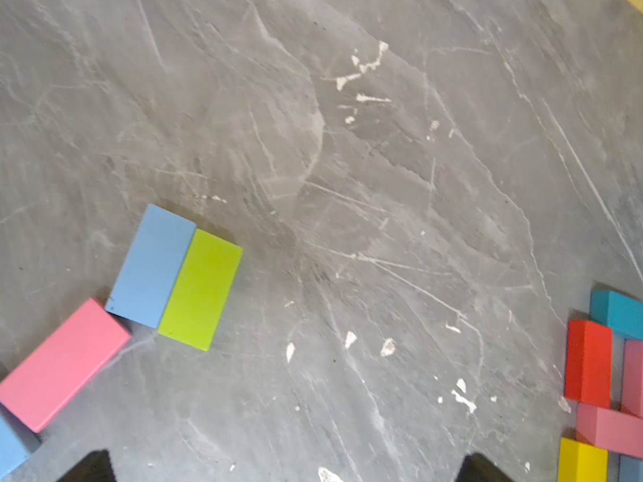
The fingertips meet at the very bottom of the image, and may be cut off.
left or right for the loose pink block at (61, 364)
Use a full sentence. The loose pink block at (61, 364) is positioned to the gripper's left.
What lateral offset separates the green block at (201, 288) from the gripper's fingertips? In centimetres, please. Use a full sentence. Seen from the wrist camera, the green block at (201, 288) is offset from the fingertips by 4.4 cm left.
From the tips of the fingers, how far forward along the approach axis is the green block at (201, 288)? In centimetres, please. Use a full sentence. Along the tool axis, the green block at (201, 288) sits beyond the tool tip by 11.7 cm.
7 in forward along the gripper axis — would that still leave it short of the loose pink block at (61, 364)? no
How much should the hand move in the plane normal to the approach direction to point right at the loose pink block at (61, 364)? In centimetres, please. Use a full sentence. To line the gripper up with the loose pink block at (61, 364) in its own frame, it should move 11.1 cm left and 3.3 cm down.
